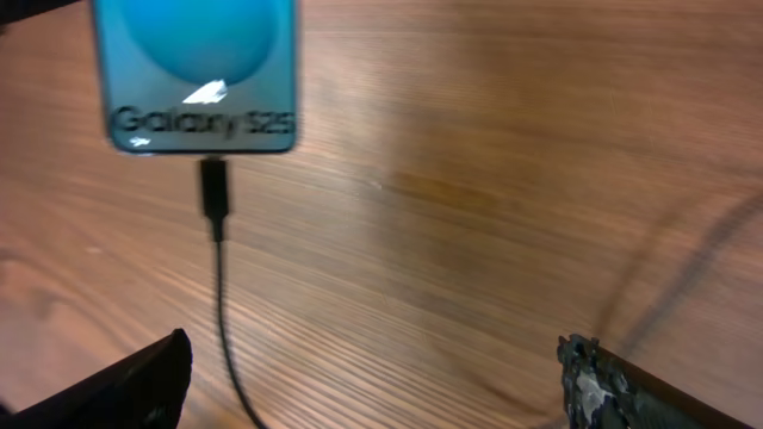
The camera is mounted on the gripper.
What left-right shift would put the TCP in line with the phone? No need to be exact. left by 7 centimetres
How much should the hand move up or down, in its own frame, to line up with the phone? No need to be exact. up by 7 centimetres
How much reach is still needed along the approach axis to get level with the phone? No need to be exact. approximately 8 centimetres
